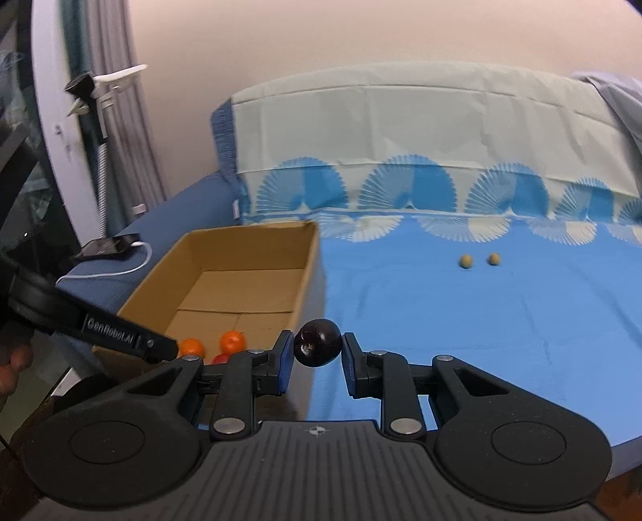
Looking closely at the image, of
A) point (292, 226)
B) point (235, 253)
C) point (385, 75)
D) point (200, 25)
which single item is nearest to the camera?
point (292, 226)

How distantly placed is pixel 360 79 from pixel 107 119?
80.5 centimetres

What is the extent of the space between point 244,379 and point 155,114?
132.2 cm

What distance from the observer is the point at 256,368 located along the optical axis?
0.097 m

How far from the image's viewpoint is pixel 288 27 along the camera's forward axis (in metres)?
0.740

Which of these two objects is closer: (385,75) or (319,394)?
(319,394)

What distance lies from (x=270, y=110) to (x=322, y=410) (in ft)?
2.529

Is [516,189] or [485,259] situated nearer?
[485,259]

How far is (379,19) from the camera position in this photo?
2.194ft

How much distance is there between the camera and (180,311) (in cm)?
53.5

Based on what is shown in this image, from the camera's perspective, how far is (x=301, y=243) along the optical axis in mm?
579

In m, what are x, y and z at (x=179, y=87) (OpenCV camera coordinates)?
(-0.540, -0.703, 0.921)

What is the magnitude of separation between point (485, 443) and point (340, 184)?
804mm

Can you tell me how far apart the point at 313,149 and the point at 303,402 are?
658mm

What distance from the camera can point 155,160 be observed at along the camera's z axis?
1.083 m

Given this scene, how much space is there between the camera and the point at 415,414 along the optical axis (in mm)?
61

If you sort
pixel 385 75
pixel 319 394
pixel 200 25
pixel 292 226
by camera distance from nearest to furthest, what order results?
pixel 319 394, pixel 292 226, pixel 385 75, pixel 200 25

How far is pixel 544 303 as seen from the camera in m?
0.439

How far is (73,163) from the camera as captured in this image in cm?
88.4

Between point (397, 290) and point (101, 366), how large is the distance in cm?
53.8

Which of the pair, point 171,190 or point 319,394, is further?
point 171,190

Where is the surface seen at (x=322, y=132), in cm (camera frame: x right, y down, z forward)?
(1.1, -37.0, 76.4)

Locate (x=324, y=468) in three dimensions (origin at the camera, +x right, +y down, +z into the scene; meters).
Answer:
(0.001, 0.036, 0.045)
